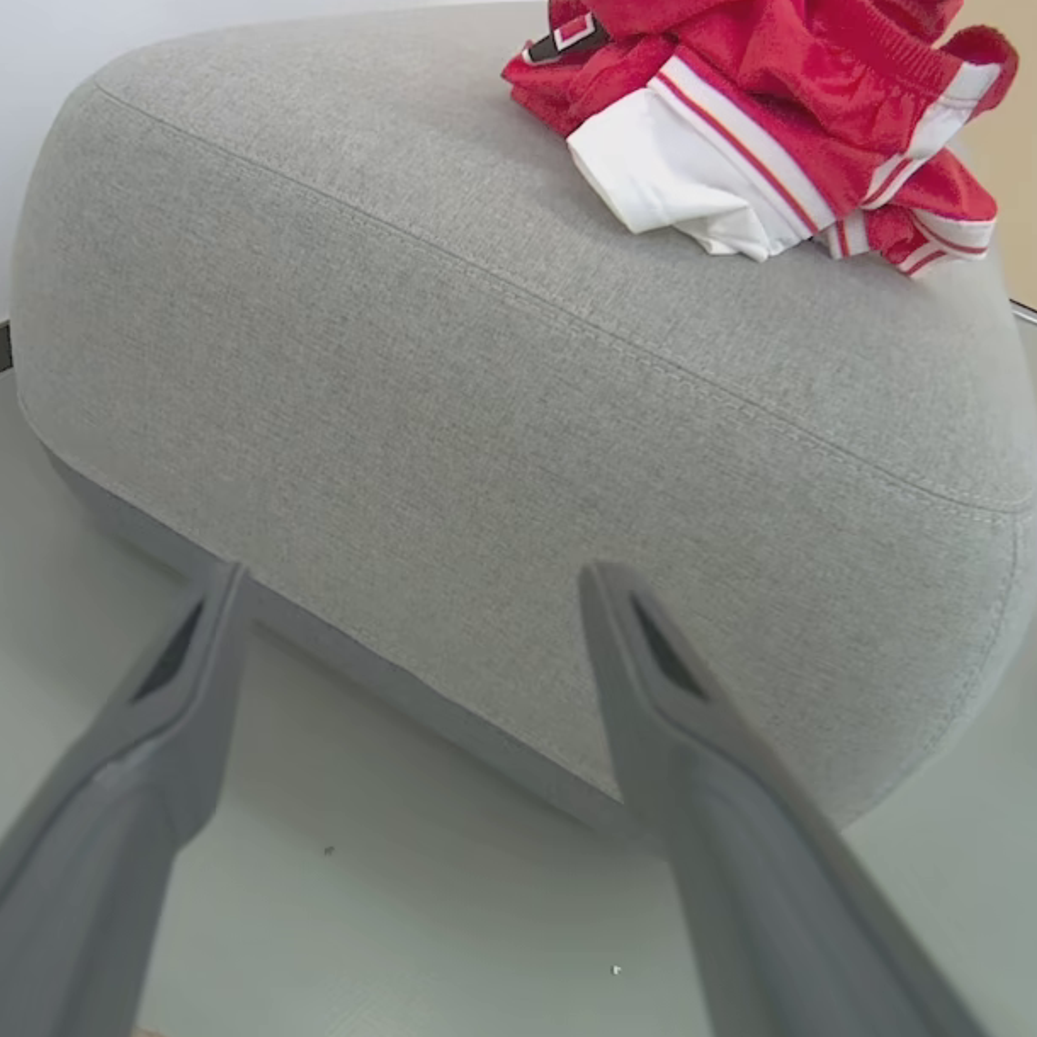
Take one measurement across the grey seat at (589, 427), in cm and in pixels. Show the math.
Real size ≈ 49.2 cm
Endpoints: (53, 126), (1008, 662)
Apparent size = sqrt((1008 - 53)^2 + (662 - 126)^2) = 1095 px
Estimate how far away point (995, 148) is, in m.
1.501
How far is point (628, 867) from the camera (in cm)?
49.3
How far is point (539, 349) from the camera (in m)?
0.330
